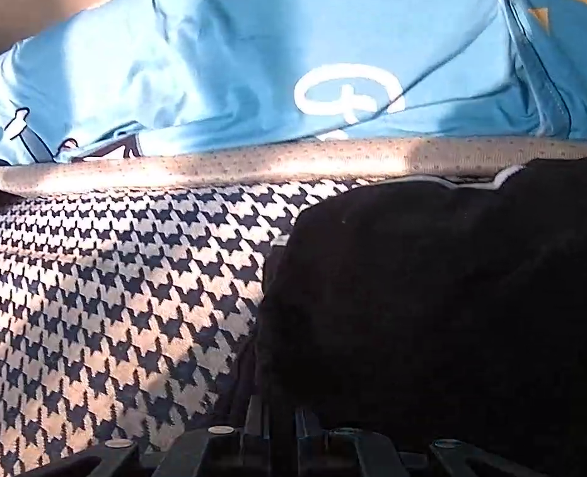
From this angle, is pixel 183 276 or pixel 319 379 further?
pixel 183 276

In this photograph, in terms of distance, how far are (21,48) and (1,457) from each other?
47.0cm

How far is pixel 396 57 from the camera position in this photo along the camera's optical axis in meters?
0.289

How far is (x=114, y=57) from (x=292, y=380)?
36.4 centimetres

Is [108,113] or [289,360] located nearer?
[289,360]

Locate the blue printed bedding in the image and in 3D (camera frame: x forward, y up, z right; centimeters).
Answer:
(334, 43), at (30.5, 13.6, 2.9)

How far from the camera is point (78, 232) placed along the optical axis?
0.365m

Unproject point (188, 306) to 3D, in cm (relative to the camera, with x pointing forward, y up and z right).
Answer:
(25.1, -3.7, -5.7)

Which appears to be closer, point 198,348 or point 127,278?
point 198,348

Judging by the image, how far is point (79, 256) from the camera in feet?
1.074

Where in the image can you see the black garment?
(472, 326)

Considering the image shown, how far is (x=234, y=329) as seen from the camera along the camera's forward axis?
0.227 metres

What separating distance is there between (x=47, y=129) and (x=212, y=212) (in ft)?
0.975

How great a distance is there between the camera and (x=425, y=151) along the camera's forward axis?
0.287 m

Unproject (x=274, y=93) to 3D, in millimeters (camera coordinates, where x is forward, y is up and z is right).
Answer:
(339, 108, -13)

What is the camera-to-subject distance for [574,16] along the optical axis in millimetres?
223

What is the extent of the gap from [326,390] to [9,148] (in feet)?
1.833

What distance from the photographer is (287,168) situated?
32.8cm

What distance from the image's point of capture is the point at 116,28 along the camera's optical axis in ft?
1.258
